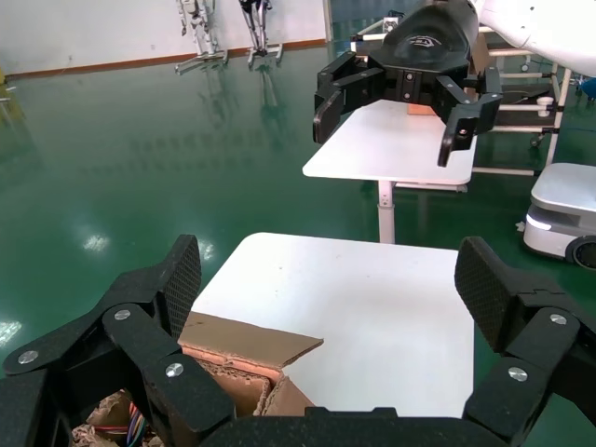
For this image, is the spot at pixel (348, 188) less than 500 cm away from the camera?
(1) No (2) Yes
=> (2) Yes
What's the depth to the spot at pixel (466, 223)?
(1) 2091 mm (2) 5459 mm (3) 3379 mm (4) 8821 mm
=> (1) 2091 mm
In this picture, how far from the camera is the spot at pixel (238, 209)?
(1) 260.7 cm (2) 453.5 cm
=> (1) 260.7 cm
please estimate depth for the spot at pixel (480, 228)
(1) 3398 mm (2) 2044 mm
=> (2) 2044 mm
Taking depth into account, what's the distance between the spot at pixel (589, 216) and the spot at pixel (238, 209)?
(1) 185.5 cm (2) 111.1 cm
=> (1) 185.5 cm
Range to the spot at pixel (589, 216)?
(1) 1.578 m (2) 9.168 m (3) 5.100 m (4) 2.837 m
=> (1) 1.578 m
